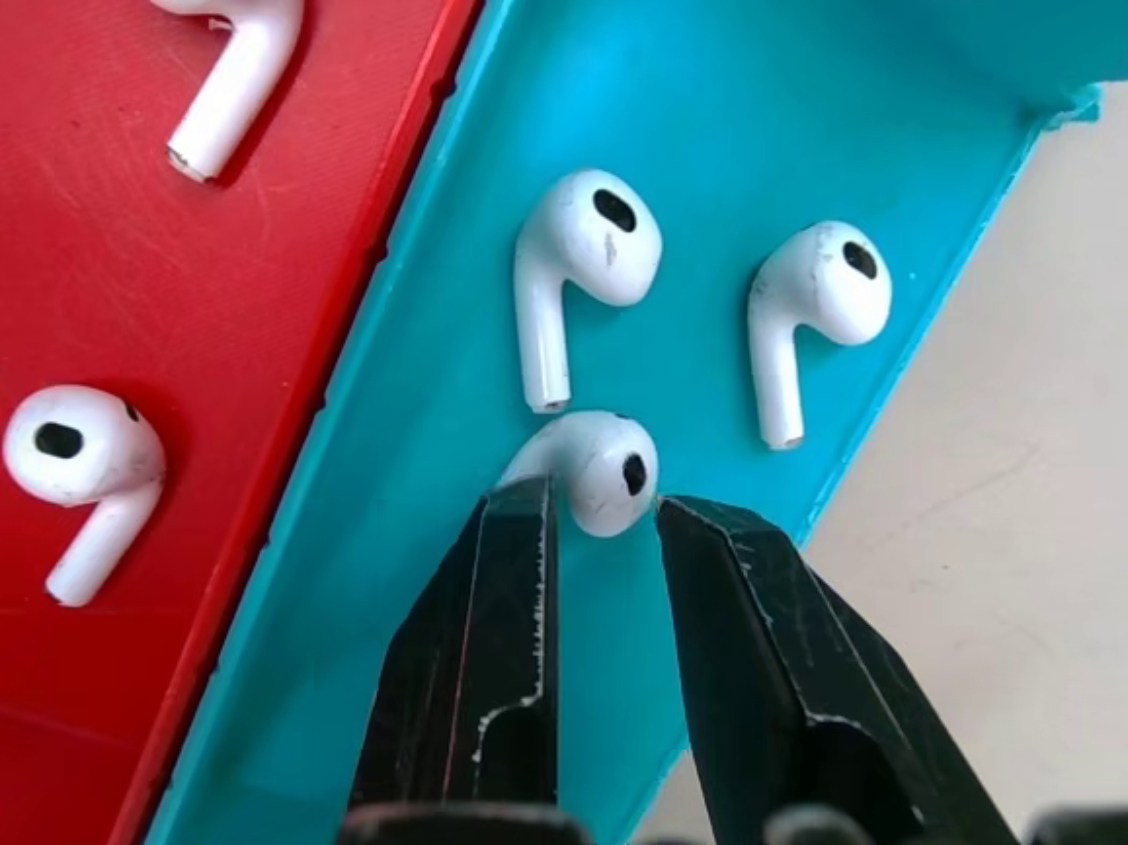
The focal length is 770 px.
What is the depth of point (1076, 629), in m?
0.138
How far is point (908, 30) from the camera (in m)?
0.103
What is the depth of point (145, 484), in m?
0.100
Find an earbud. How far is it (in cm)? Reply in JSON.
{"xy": [80, 447], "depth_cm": 9.2}
